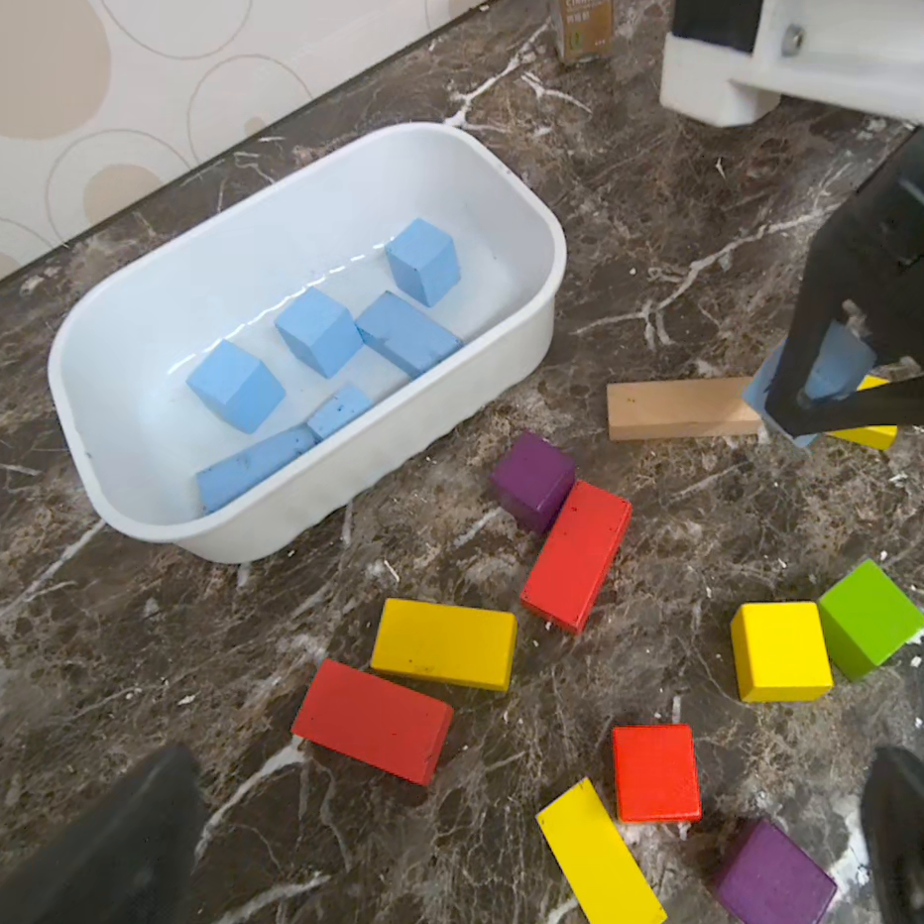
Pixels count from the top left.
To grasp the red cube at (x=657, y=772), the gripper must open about 0.03 m.
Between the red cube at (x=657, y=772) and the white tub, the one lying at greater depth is the white tub.
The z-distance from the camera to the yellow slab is 0.24 m.
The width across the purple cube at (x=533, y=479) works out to 0.03 m.
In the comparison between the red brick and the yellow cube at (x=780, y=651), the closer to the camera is the yellow cube.
